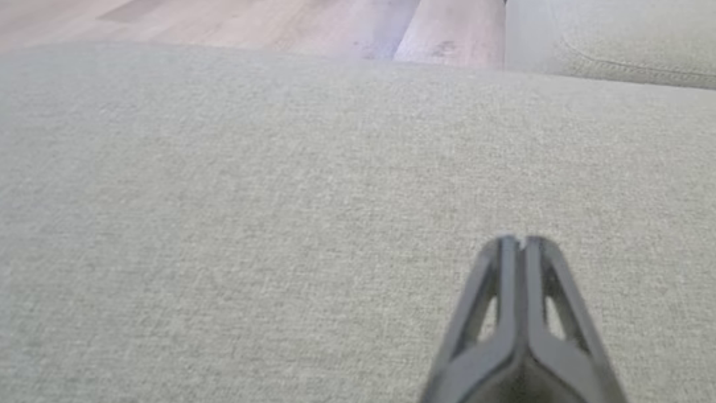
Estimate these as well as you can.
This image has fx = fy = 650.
[request] Hey, which is nearer the camera, the point at column 449, row 9 or the point at column 107, row 333?
[reply] point at column 107, row 333
[request] What distance is there between the point at column 324, row 38 and the point at column 449, row 9 (metres)? Leave out the unit.
[reply] 0.497
[request] Which is the far one, the point at column 525, row 127 or the point at column 344, row 272?
[reply] point at column 525, row 127
